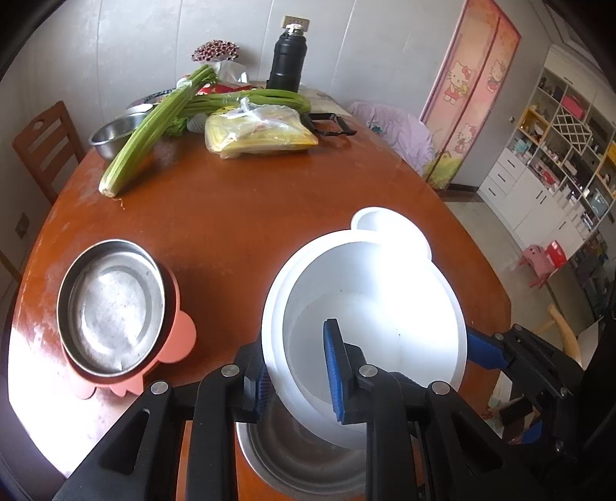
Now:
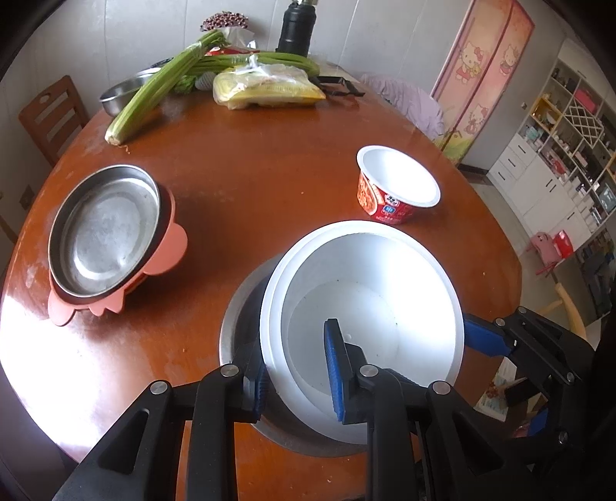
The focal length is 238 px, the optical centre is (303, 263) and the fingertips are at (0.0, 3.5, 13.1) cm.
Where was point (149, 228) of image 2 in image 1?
[155, 308]
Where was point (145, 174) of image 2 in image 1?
[144, 252]
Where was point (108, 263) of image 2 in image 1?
[119, 340]
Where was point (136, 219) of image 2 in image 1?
[141, 297]
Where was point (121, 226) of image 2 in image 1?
[127, 303]
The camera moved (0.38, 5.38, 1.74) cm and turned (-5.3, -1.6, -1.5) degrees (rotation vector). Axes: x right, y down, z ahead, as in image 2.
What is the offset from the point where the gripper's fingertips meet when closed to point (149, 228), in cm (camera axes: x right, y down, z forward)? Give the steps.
In image 1: (155, 308)
Lens distortion: too large to triangulate
Depth by eye ≈ 18.0 cm
Right of the camera ≈ -13.9 cm
Down from the camera ≈ -3.2 cm
Offset = (right, down, depth) − fingertips = (-13.9, -3.2, 18.0) − (0.0, 3.5, 13.1) = (-13.9, -6.7, 4.9) cm
Between the fingers? no
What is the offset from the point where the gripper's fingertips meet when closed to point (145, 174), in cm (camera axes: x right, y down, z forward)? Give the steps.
In image 1: (144, 252)
Lens distortion: too large to triangulate
Depth by eye ≈ 17.8 cm
Right of the camera ≈ -15.0 cm
Down from the camera ≈ -8.5 cm
Offset = (right, down, depth) − fingertips = (-15.0, -8.5, 17.8) − (0.0, 3.5, 13.1) = (-15.0, -12.0, 4.7) cm
Between the fingers? no
